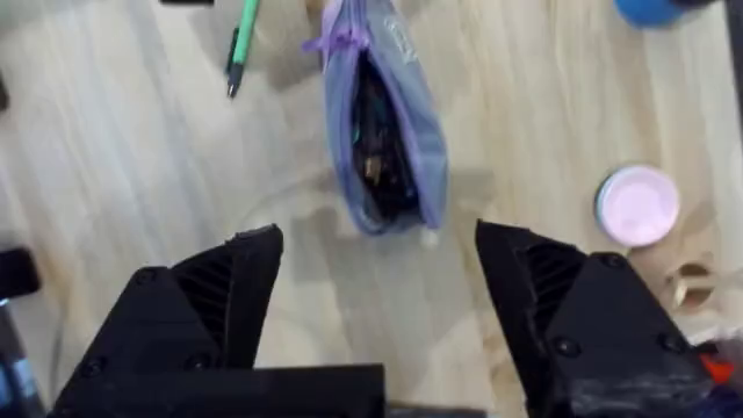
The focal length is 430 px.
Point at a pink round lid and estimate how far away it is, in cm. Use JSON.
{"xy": [639, 203], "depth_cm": 43.1}
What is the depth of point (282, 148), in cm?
41.4
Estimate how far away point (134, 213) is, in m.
0.413
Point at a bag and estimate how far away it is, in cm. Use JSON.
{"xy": [383, 116], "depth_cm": 37.9}
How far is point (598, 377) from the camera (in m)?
0.101
